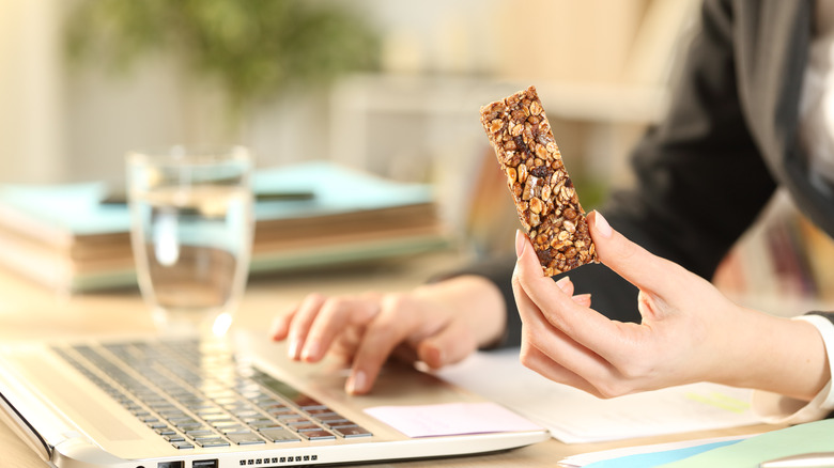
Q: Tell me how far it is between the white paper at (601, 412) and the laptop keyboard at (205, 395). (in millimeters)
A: 256mm
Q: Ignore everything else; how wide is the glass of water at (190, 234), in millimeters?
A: 97mm
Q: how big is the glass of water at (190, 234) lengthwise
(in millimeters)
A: 149mm
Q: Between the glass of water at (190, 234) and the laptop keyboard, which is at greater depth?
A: the glass of water
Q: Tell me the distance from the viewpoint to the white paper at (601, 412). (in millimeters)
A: 1033mm
